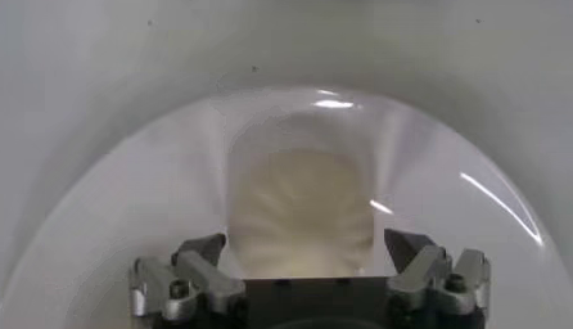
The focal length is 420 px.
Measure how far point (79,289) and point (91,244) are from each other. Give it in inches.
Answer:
1.0 in.
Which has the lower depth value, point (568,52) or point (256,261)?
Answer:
Point (256,261).
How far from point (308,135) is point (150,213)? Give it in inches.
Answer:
3.9 in.
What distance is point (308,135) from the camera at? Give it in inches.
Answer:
9.7 in.
